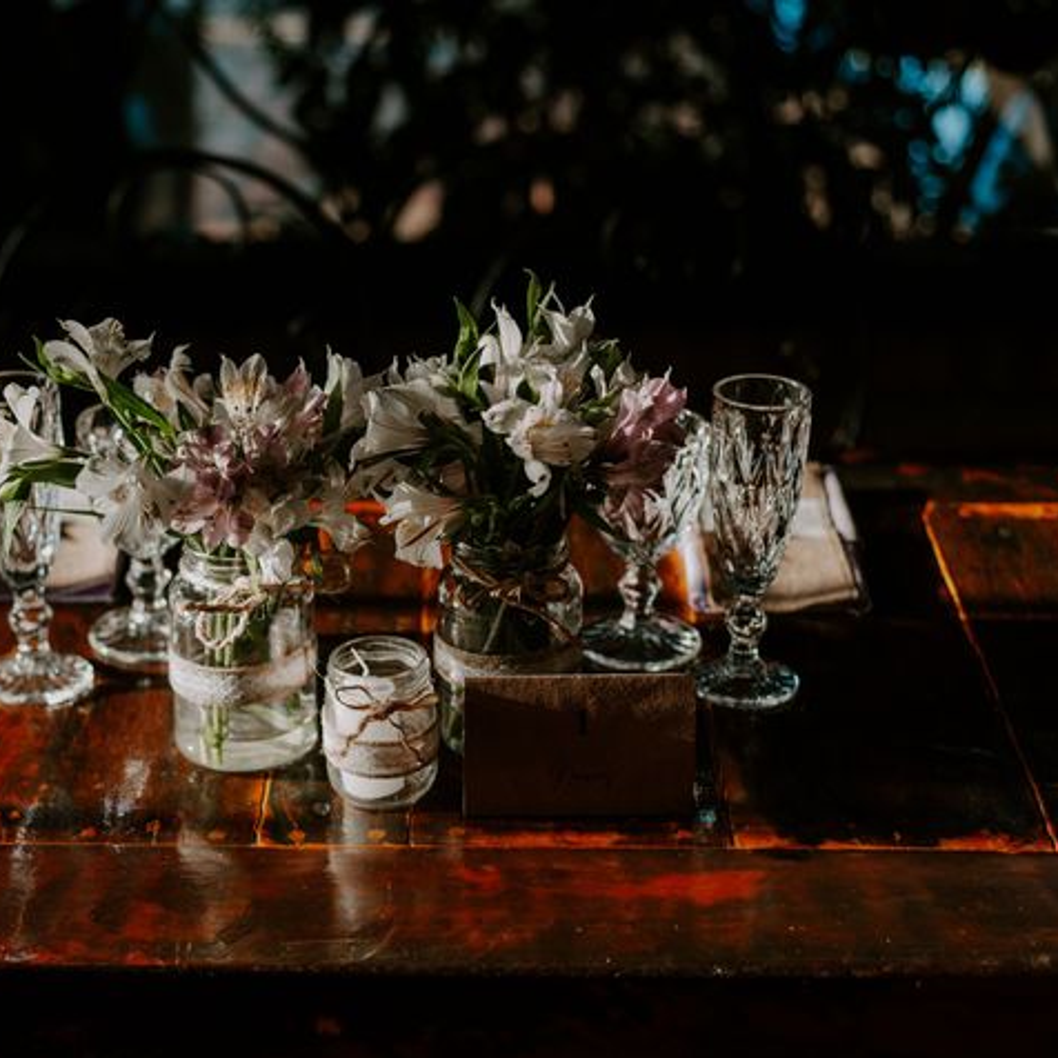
| the small glass jar at (241, 665) grip opening | 0.08 m. |
| real-world larger the small glass jar at (241, 665)/the white flower bouquet at (514, 476) | The white flower bouquet. |
| the white flower bouquet at (514, 476) physical width | 0.16 m. |
| object width the glass jar vase at (503, 621) | 0.09 m. |
| the folded cloth napkin at (803, 554) breadth | 0.12 m. |
| the etched glass stemware at (754, 525) longest dimension | 0.20 m. |
| sensor-to-small glass jar at (241, 665) distance | 1.54 m. |
| est. length of the glass jar vase at (503, 621) | 0.13 m. |
